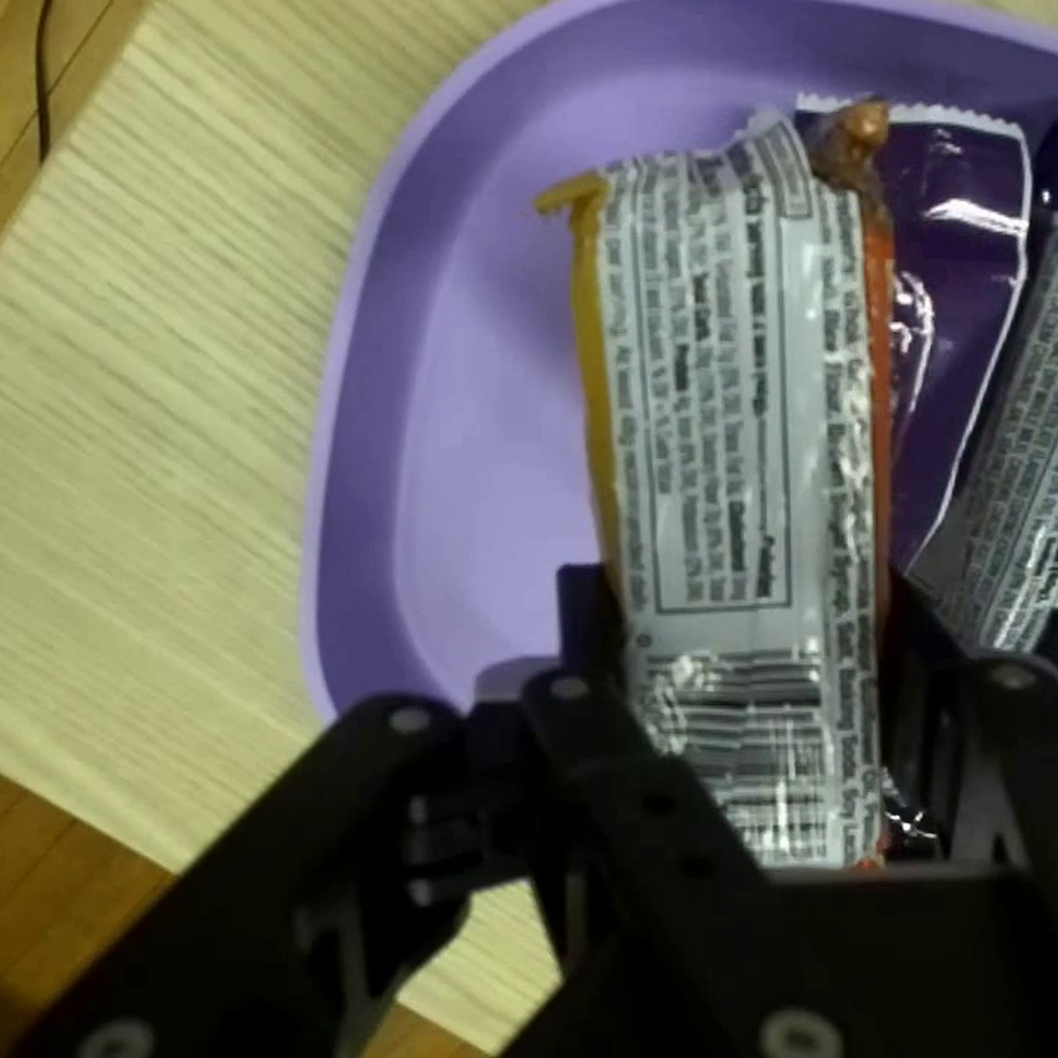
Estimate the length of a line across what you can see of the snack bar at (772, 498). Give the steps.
Actual span ~ 3.8 cm
Edge pixels: (599, 530), (875, 480)
Apparent span = sqrt((875 - 599)**2 + (530 - 480)**2) = 280 px
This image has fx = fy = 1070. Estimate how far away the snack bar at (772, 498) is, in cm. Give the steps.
Depth = focal length * actual span / apparent span = 1070 * 3.8 / 280 = 14.5 cm
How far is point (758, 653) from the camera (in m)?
0.150
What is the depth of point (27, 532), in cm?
23.2
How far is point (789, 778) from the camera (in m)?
0.153
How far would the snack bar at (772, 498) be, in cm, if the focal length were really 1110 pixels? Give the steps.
Depth = focal length * actual span / apparent span = 1110 * 3.8 / 280 = 15.1 cm
